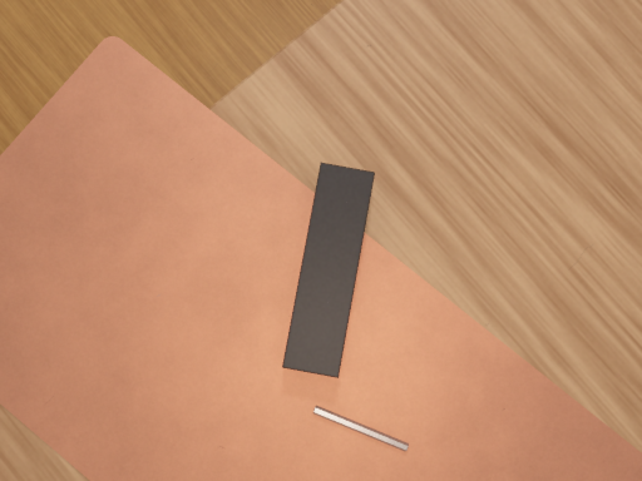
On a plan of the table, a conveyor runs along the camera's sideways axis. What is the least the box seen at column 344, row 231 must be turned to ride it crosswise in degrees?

6

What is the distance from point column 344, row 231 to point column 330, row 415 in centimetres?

10.5

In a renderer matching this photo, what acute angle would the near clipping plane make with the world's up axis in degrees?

83

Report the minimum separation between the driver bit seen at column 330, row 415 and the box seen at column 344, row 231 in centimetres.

1.9

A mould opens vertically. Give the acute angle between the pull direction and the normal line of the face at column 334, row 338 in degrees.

0

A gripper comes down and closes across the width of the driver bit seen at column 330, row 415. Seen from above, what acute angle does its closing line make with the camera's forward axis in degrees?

22

